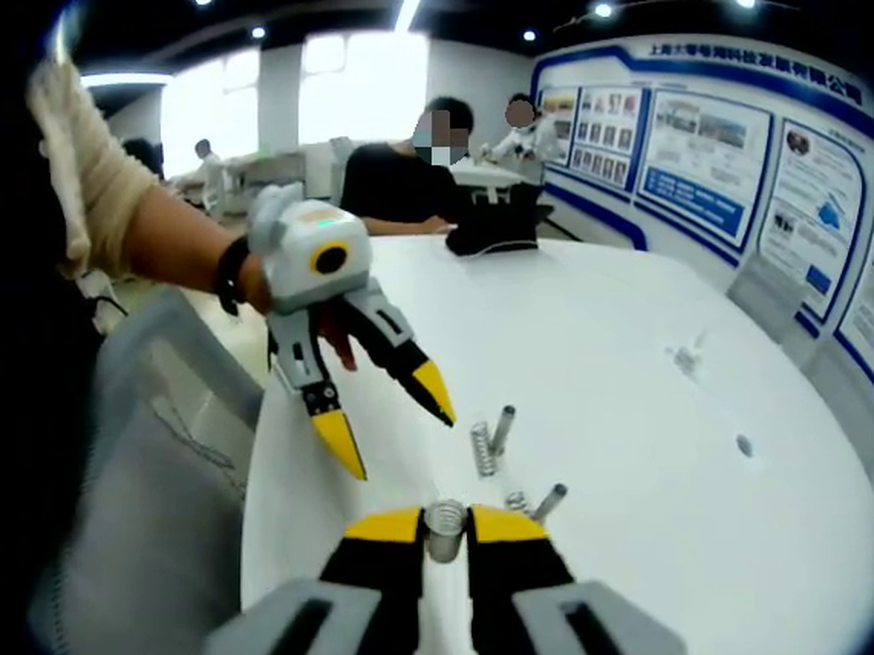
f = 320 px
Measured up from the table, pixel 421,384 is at 92 millimeters.
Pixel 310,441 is 0 millimeters above the table.
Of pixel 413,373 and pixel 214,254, pixel 214,254 is higher.
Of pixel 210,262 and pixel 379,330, pixel 210,262 is higher.
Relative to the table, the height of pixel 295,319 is 129 millimeters.
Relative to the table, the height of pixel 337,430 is 92 millimeters.
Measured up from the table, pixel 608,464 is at 0 millimeters.
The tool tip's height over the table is 124 millimeters.
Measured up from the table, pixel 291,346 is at 121 millimeters.
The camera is 250 millimeters above the table.
